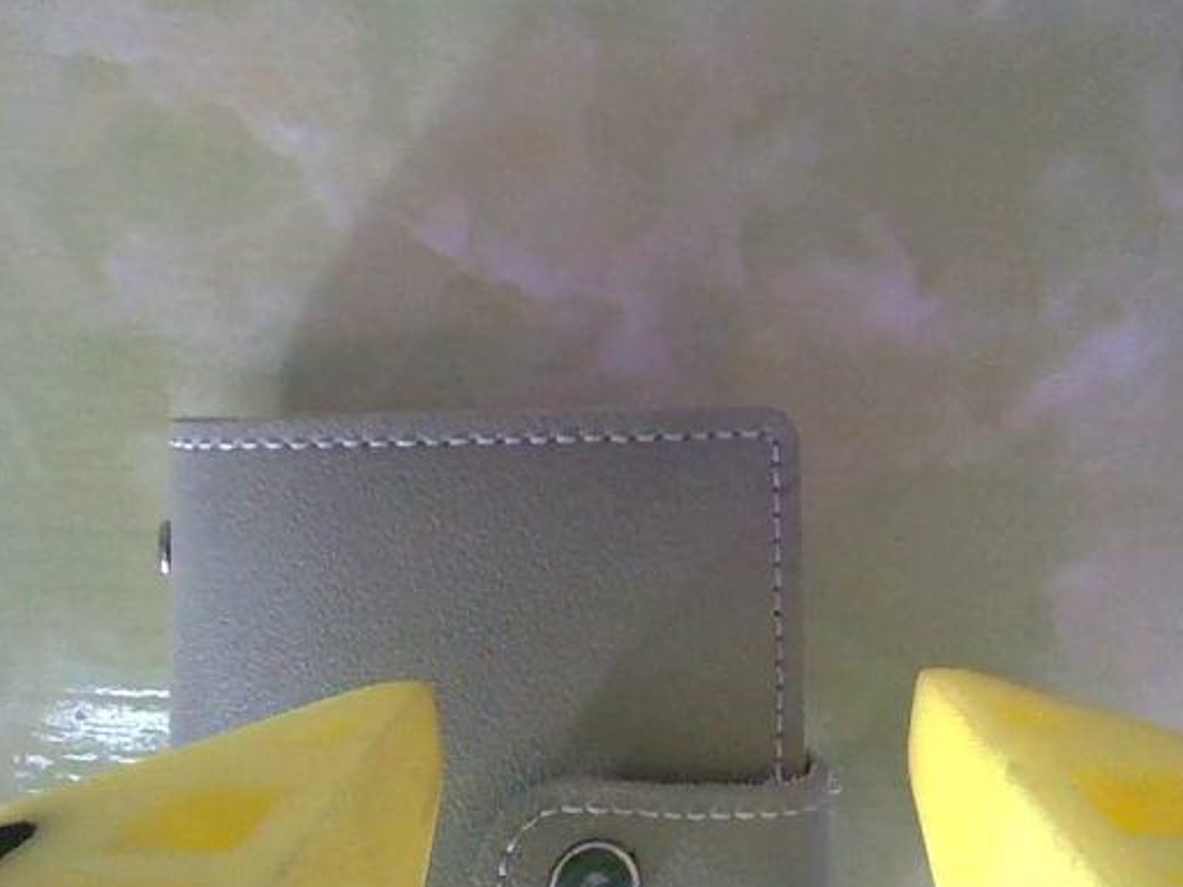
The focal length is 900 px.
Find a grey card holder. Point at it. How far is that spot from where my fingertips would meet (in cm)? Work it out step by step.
Where the fingertips would meet: pixel (677, 721), depth ≈ 9.3 cm
Grey card holder: pixel (585, 574), depth ≈ 10.9 cm
Forward = object depth - fingertip depth = 10.9 - 9.3 = 1.6 cm
Right of the fingertips ≈ -1.1 cm
Down from the fingertips ≈ -1.2 cm
Distance = √(forward² + right² + down²) = √(1.6² + (-1.1)² + (-1.2)²) = 2.3 cm
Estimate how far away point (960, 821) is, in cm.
8.0
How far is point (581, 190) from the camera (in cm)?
12.3
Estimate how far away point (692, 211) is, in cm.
12.4
